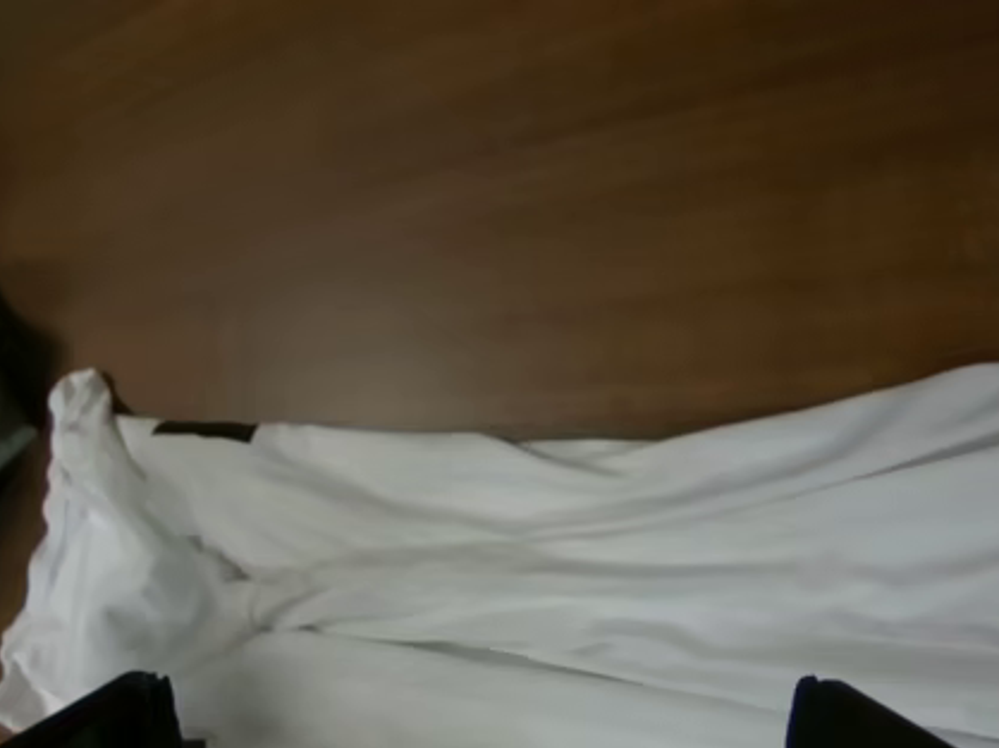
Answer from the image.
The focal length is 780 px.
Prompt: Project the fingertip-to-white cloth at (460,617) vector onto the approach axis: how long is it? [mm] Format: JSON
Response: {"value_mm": 239}

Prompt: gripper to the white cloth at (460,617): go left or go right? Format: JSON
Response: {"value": "left"}

